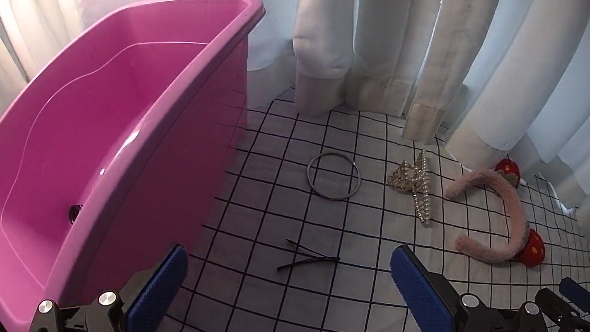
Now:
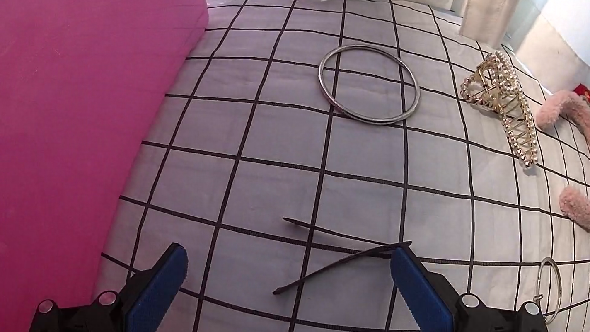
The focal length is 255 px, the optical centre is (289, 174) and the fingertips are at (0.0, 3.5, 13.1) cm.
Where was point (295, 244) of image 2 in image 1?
[289, 251]
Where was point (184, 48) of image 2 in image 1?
[234, 142]
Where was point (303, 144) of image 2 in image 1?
[296, 207]
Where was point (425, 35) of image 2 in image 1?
[375, 141]
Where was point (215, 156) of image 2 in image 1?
[253, 209]
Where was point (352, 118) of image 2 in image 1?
[321, 196]
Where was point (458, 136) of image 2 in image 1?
[378, 206]
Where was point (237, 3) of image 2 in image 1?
[263, 110]
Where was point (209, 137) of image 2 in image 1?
[250, 199]
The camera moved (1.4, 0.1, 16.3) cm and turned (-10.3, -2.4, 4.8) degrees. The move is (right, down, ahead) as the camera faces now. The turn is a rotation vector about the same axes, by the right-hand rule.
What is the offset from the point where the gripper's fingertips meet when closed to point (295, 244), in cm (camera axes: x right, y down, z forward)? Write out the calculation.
Match in image 1: (289, 251)
Lens distortion: too large to triangulate
Estimated depth: about 12.2 cm
Right of the camera = (x - centre x) * depth / focal length = (295 - 289) * 12.2 / 255 = 0.3 cm
Down from the camera = (y - centre y) * depth / focal length = (244 - 174) * 12.2 / 255 = 3.3 cm
From the fingertips = (right, down, depth) - fingertips = (0.3, 3.3, 12.2) - (0.0, 3.5, 13.1) = (0.3, -0.2, -0.9) cm
If I closed now, would that point be between the fingertips? yes
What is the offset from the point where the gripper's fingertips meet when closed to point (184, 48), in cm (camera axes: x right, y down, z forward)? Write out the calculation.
Match in image 1: (234, 142)
Lens distortion: too large to triangulate
Estimated depth: about 16.4 cm
Right of the camera: about -8.0 cm
Down from the camera: about -9.6 cm
From the fingertips = (right, down, depth) - fingertips = (-8.0, -9.6, 16.4) - (0.0, 3.5, 13.1) = (-8.0, -13.1, 3.3) cm
If I closed now, would that point be between the fingertips? no
